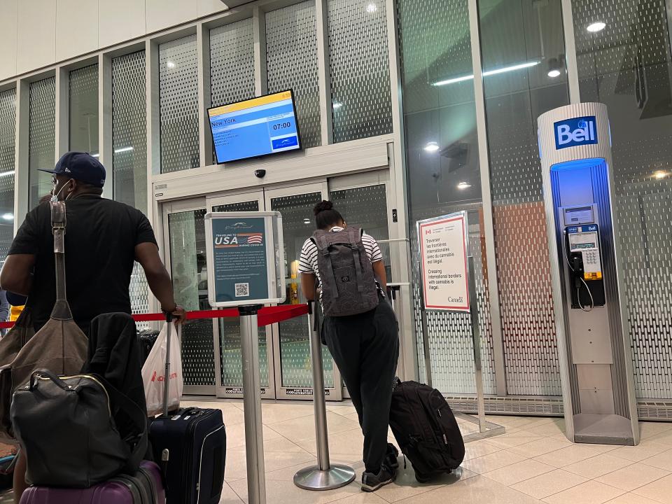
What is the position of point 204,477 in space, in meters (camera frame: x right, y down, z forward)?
(-0.57, 0.97, 2.03)

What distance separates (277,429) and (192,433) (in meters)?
2.22

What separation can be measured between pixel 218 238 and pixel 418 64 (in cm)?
362

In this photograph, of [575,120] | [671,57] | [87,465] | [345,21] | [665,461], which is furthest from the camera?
[345,21]

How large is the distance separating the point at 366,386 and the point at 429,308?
1507mm

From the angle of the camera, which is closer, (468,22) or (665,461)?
(665,461)

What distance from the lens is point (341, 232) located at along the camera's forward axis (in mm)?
2668

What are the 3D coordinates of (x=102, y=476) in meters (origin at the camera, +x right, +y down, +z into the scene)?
(-0.78, 0.75, 1.58)

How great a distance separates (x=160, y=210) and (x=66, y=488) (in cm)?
458

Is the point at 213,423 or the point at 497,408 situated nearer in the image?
the point at 213,423

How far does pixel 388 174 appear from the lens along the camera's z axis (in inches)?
189

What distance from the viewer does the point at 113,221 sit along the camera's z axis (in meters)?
2.06

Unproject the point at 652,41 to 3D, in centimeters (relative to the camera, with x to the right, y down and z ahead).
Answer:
(276, -184, 414)

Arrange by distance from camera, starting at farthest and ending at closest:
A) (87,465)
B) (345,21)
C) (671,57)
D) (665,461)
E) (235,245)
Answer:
(345,21) > (671,57) > (665,461) > (235,245) > (87,465)

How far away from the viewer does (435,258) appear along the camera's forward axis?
151 inches

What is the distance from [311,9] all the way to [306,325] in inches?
141

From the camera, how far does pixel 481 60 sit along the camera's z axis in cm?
458

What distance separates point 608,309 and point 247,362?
2.88 metres

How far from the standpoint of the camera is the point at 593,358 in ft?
11.7

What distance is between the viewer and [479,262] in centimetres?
442

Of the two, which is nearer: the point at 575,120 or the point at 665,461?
the point at 665,461

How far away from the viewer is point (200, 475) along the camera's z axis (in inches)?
79.0

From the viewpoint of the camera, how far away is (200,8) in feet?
18.7
